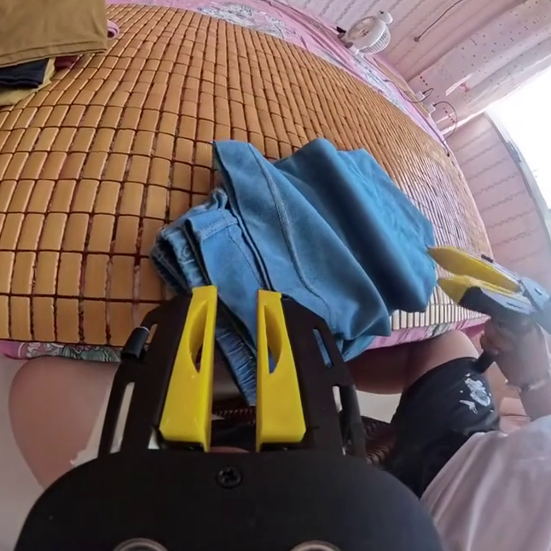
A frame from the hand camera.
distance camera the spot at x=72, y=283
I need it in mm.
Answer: ~138mm
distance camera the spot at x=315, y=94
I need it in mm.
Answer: ~416mm
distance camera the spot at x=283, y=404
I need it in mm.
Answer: ~67mm
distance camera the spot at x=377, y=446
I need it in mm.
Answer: ~268mm
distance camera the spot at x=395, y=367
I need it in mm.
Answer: ~459mm
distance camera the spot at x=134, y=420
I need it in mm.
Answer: ~53mm
